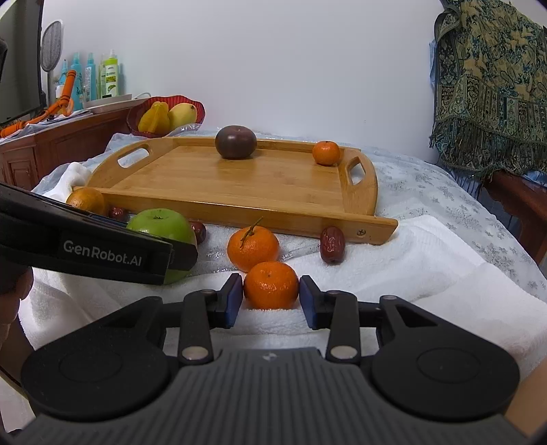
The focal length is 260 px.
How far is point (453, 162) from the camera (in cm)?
54.8
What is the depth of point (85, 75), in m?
0.58
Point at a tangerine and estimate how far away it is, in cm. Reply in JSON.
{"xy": [270, 284], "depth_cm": 13.5}
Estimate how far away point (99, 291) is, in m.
0.15
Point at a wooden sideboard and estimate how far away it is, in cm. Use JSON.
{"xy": [92, 133], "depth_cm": 50.4}
